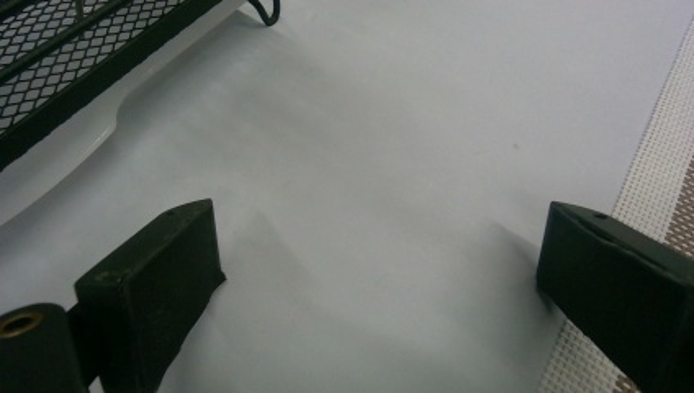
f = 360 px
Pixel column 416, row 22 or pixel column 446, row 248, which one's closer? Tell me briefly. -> It looks like pixel column 446, row 248 is nearer.
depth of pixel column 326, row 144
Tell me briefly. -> Maybe 4.7 inches.
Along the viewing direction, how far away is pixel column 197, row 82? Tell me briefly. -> It's 5.2 inches away.
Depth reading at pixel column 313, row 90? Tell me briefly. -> Somewhere near 5.1 inches.
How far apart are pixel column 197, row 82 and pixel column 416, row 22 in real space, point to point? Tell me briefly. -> My estimate is 3.6 inches.
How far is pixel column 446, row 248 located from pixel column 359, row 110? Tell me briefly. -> 2.2 inches or so.
